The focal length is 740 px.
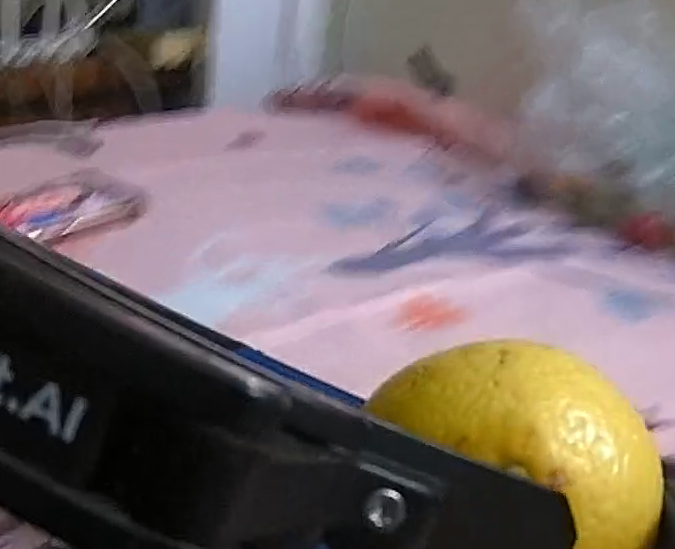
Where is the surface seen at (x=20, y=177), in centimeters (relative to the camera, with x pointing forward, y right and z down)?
(50.3, -23.3, -7.1)

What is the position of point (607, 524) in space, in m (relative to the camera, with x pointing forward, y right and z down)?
(0.107, 0.042, 0.040)

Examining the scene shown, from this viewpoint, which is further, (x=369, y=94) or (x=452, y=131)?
(x=369, y=94)

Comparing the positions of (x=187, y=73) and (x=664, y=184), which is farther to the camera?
(x=187, y=73)

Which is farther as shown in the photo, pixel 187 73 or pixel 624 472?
pixel 187 73

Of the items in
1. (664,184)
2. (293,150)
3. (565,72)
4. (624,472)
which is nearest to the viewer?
(624,472)

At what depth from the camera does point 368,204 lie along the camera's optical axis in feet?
1.557

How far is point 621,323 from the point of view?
326mm

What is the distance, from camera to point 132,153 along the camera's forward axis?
0.572m

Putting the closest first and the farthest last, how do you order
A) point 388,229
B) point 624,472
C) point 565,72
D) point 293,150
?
point 624,472, point 388,229, point 565,72, point 293,150

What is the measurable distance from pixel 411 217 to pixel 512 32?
26.0 cm

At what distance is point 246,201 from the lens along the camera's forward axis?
1.510 feet

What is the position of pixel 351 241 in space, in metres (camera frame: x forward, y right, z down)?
(0.402, 0.007, -0.018)

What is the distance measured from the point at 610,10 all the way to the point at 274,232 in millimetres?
338

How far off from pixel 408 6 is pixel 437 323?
486 millimetres

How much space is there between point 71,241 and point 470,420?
0.319m

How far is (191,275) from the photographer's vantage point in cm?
34.4

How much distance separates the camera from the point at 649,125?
49.1 cm

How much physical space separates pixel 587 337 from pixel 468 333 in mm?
53

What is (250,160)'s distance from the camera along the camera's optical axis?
1.860 feet

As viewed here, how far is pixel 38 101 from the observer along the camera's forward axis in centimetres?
79.7

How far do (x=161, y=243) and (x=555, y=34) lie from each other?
1.154 feet

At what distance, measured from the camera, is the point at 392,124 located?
693 mm
